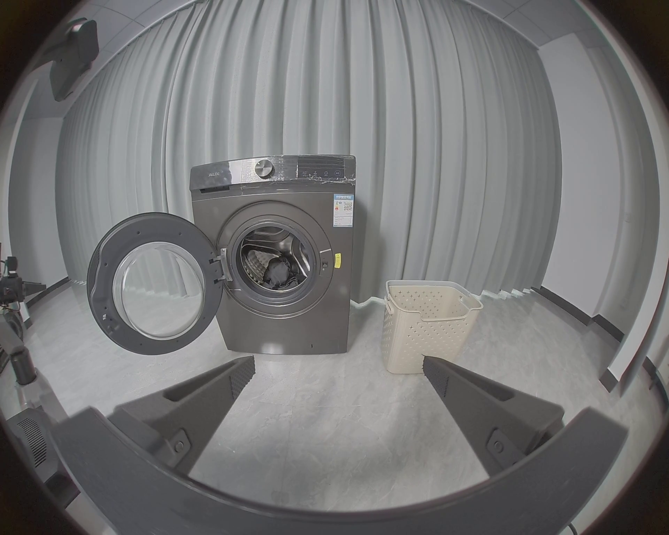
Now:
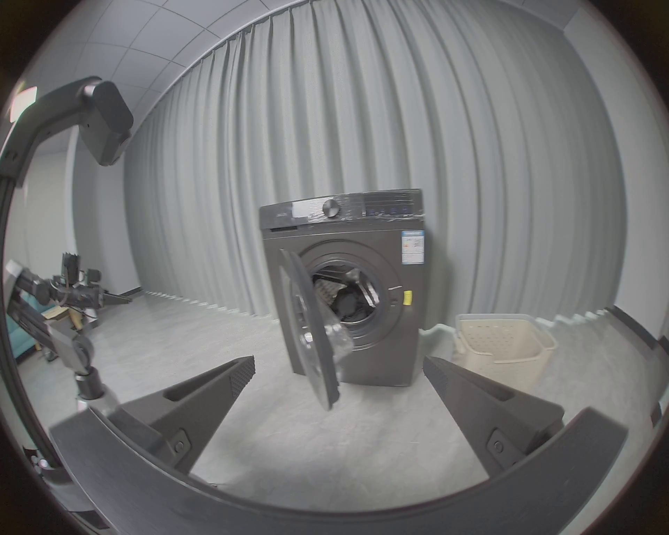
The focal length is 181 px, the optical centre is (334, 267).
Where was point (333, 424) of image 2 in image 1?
[272, 396]
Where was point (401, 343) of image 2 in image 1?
[334, 308]
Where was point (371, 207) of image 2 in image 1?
[305, 169]
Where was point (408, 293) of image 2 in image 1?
[338, 255]
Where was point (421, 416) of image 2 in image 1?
[360, 380]
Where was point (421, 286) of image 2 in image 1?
[350, 251]
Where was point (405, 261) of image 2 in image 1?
[335, 224]
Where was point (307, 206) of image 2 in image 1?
[241, 166]
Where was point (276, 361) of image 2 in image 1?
[210, 340]
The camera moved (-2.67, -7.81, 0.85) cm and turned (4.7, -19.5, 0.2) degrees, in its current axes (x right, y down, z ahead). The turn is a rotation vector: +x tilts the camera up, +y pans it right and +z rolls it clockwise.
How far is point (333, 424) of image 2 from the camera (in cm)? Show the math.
Match in image 1: (272, 396)
Lens distortion: too large to triangulate
Depth by eye ≈ 59.3 cm
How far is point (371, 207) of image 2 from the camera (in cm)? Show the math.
Match in image 1: (305, 169)
Lens distortion: too large to triangulate
Depth by eye ≈ 54.8 cm
